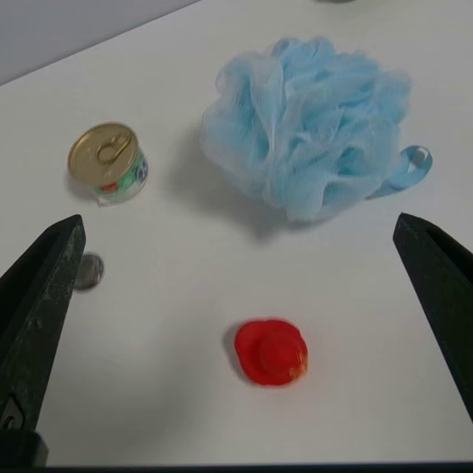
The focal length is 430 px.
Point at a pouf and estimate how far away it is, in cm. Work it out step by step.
Pixel: (306, 124)
Opposite edges: (212, 162), (411, 91)
Size in the image = √((411 - 212)² + (162 - 91)²) = 211 px
True size ≈ 13.3 cm
Depth = focal length · true size / size in the image = 430 · 13.3 / 211 = 27.1 cm
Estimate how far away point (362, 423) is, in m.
0.269
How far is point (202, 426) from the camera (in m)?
0.291
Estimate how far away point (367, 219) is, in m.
0.325
